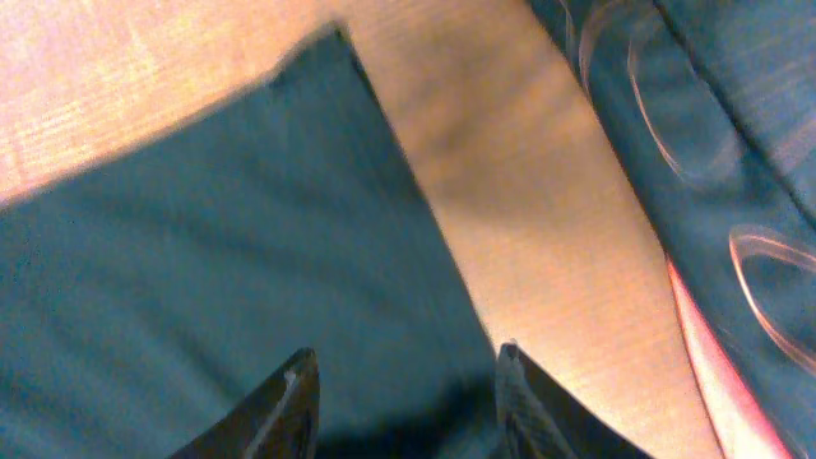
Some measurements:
For alignment with the fabric at pixel [692, 68], would you move the gripper left or right? Answer: right
Vertical offset of the fabric at pixel [692, 68] w.r.t. gripper axis, end-effector frame. (Unit: centimeters) Answer: 6.0 centimetres up
What forward advance puts the fingertips level with the fabric at pixel [692, 68]? (Unit: centimeters) Answer: 11.9 centimetres
